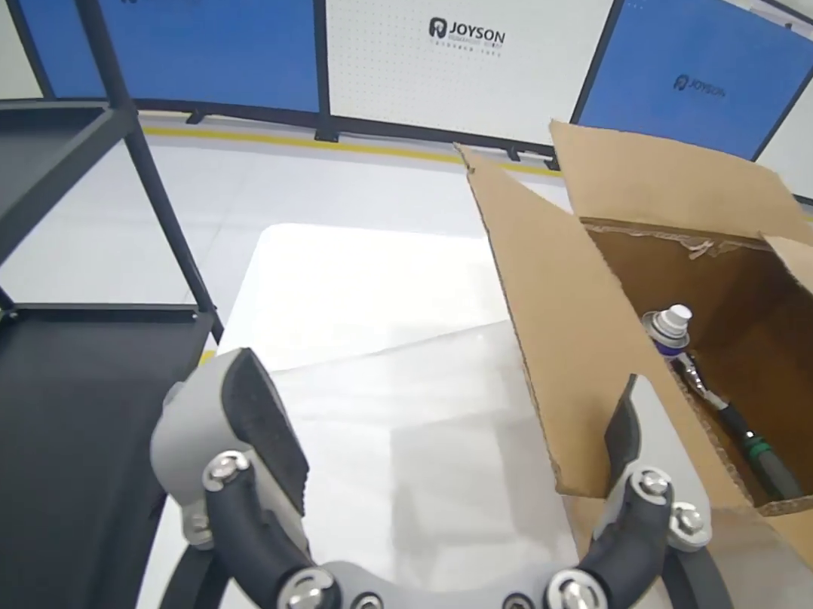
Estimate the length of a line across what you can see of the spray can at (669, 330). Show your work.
Real size ≈ 4.0 cm
Endpoints: (664, 310), (677, 355)
Size in pixels = √((677 − 664)² + (355 − 310)²) = 47 px
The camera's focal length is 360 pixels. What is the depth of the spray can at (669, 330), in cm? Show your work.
Distance from the camera = focal length × real size ÷ size in pixels = 360 × 4.0 ÷ 47 = 30.6 cm
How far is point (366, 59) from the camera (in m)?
1.847
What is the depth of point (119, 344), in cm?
57.7
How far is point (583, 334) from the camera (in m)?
0.180
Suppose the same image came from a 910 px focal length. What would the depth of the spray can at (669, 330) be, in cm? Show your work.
Distance from the camera = focal length × real size ÷ size in pixels = 910 × 4.0 ÷ 47 = 77.4 cm
